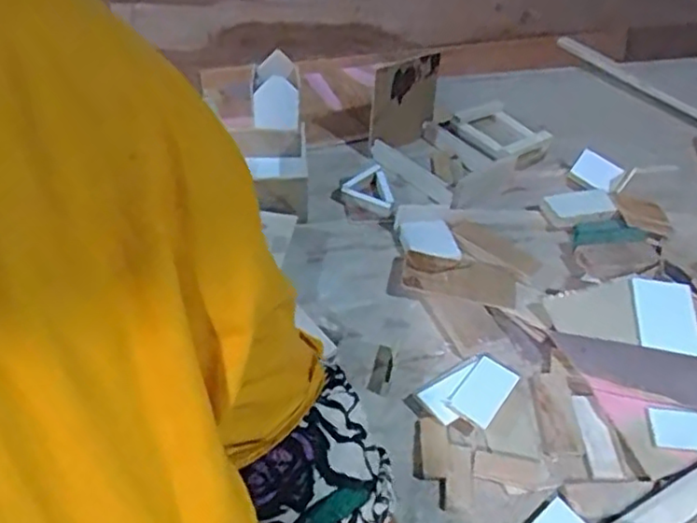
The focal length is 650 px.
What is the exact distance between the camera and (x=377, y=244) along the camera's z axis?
0.829 meters

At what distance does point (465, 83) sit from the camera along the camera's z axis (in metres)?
1.099

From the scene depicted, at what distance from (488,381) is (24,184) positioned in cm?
55.8

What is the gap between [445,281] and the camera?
0.754 m

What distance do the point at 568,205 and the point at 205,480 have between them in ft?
2.449

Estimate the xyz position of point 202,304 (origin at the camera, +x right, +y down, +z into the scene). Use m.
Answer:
(-0.050, 0.015, 0.225)

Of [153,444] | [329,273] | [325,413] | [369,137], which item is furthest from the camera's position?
[369,137]

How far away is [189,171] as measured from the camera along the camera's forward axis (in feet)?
0.705

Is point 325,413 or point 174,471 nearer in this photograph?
point 174,471

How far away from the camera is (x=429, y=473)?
592mm

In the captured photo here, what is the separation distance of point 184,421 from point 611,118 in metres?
1.145

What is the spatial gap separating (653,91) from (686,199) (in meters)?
0.280

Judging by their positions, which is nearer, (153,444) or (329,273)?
(153,444)

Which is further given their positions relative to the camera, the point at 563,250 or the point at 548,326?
the point at 563,250

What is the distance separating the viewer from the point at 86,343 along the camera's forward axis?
19.3 cm

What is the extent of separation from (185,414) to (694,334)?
0.654m

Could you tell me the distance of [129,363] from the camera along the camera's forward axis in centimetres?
20.3

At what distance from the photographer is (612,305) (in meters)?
0.727

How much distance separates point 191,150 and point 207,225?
25mm

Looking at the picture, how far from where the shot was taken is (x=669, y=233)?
0.848 meters

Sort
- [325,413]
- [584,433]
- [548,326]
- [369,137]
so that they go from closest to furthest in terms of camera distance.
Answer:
[325,413] < [584,433] < [548,326] < [369,137]

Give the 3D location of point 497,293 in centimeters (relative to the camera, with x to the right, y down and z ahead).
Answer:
(17.2, 3.7, 75.1)

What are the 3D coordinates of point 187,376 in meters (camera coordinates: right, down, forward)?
(-0.054, 0.038, 0.217)
